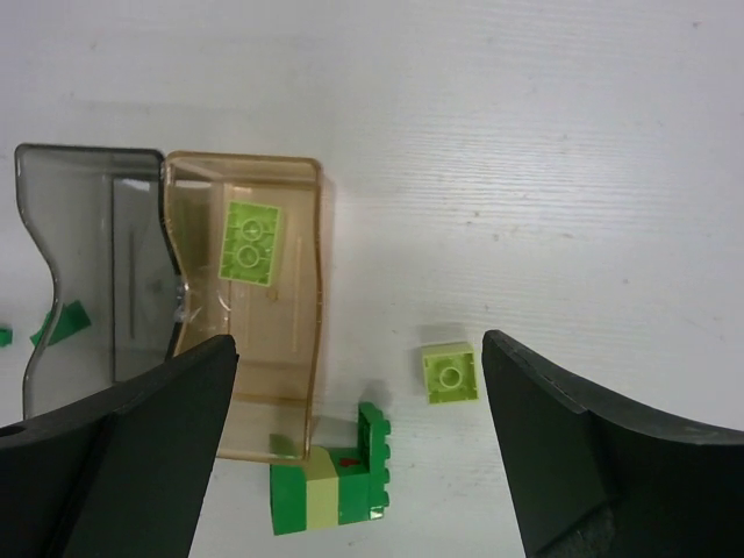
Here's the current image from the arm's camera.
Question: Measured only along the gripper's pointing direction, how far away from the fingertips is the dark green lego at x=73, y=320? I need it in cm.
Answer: Still 9.5 cm.

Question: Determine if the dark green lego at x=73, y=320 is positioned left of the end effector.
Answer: Yes.

